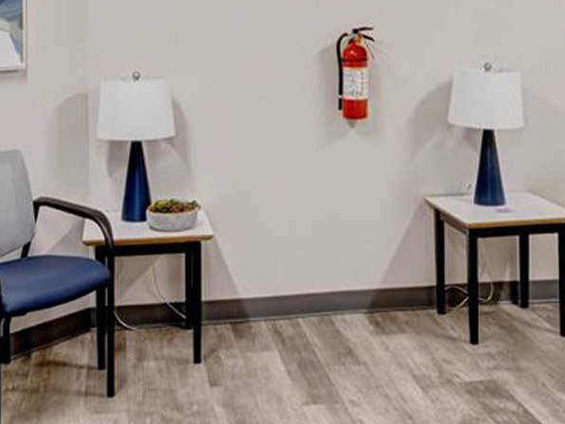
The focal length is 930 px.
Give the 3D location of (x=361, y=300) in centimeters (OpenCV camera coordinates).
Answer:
(27, 31, 343)

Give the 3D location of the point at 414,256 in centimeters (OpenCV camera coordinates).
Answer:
(47, 16, 347)

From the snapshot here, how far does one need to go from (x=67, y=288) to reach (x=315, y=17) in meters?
1.41

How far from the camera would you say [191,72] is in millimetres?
3153

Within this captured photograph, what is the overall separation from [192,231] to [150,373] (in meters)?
0.43

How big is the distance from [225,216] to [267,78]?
50 centimetres

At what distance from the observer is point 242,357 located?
2.92 m

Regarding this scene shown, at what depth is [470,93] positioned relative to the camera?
10.5 ft

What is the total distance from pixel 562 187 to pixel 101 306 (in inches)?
70.6

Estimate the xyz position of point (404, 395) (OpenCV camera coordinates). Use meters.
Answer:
(0.32, 0.49, 2.66)

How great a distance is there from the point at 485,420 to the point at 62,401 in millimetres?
1101

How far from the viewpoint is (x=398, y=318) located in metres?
3.37

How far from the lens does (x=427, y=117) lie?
341 centimetres

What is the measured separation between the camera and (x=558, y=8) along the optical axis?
3.49 metres

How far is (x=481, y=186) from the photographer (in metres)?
3.29

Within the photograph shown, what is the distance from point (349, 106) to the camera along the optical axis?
3.23m

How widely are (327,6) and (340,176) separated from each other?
602mm

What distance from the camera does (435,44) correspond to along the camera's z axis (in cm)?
339
